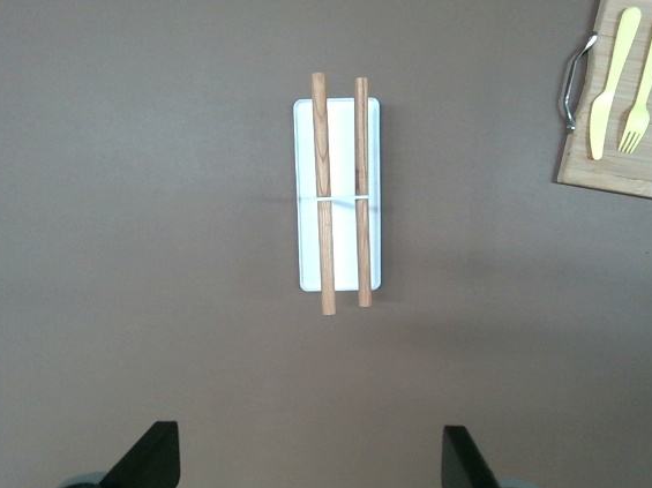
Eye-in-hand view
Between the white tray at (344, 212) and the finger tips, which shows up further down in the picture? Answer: The finger tips
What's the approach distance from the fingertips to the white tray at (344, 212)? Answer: ~38.2 centimeters
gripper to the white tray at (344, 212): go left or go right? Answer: Right
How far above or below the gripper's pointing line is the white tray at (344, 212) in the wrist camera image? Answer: Up 11.2 centimeters
